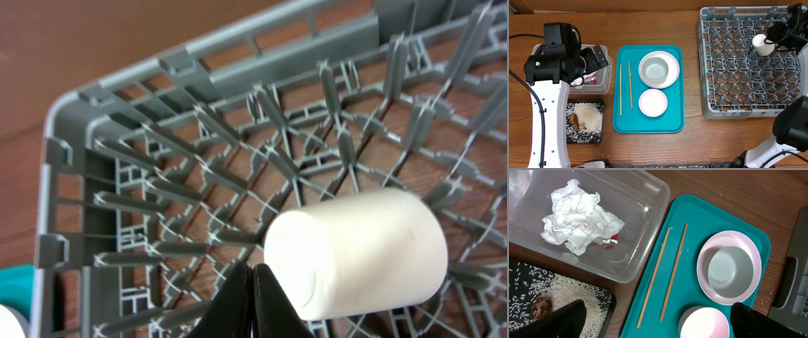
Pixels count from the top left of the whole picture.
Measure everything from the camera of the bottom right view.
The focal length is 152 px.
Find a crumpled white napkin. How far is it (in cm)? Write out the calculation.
Position in the image: (579, 216)
Edges: (550, 243), (600, 199)
Span in pixels = √((600 - 550)² + (243 - 199)²) = 67 px
Actual span ≈ 11.7 cm
Depth = focal length · actual span / span in pixels = 152 · 11.7 / 67 = 26.5 cm
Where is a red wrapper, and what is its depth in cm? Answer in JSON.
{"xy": [612, 239], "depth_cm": 29.3}
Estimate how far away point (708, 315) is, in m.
0.36
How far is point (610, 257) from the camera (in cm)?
33.1
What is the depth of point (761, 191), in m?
0.43
